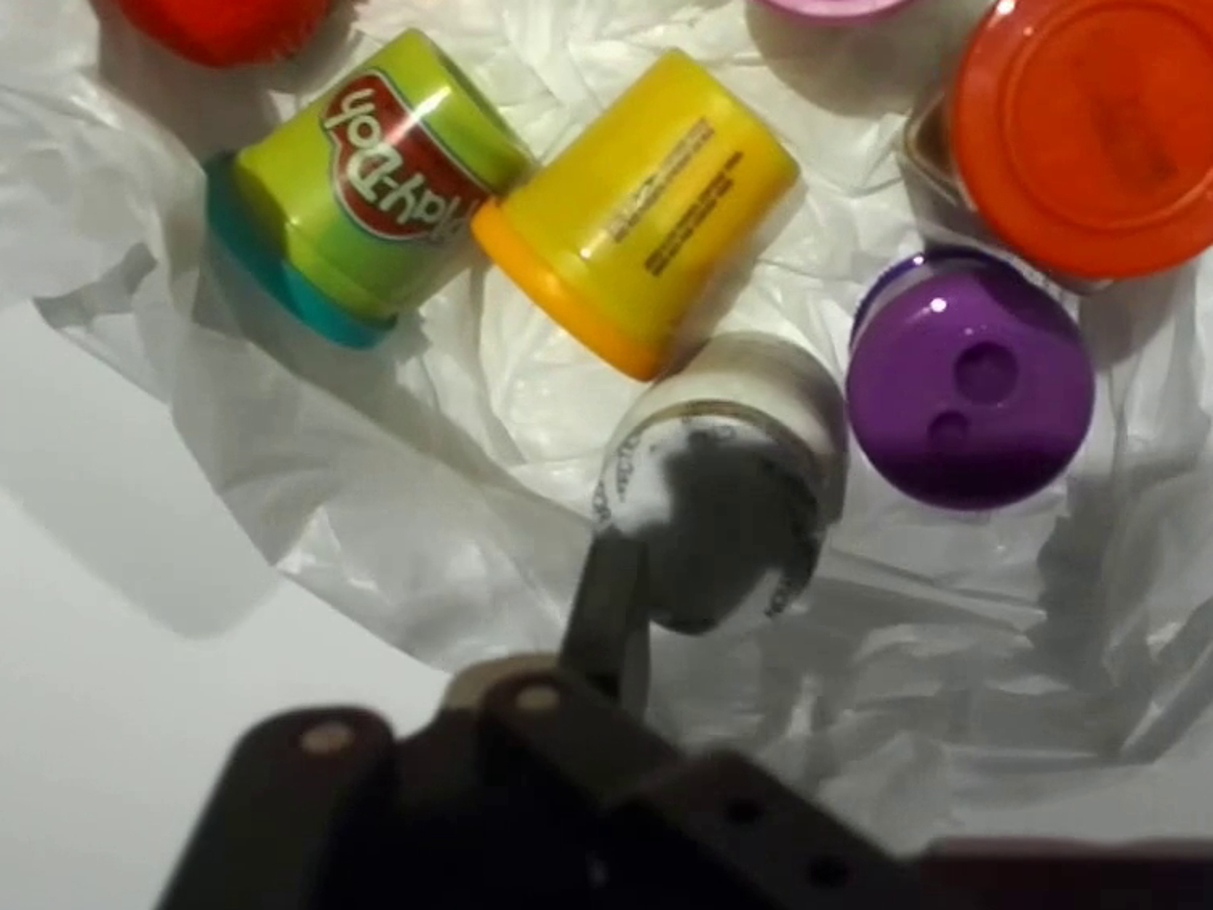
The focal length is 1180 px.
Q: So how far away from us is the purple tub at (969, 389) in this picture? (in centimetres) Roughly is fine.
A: roughly 22 centimetres
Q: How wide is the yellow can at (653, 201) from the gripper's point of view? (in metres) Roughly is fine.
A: roughly 0.04 metres
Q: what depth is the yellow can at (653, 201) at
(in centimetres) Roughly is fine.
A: roughly 23 centimetres
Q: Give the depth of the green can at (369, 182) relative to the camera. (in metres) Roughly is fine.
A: roughly 0.24 metres
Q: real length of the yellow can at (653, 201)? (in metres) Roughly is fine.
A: roughly 0.06 metres
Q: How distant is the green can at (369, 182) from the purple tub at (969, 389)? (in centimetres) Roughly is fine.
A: roughly 13 centimetres
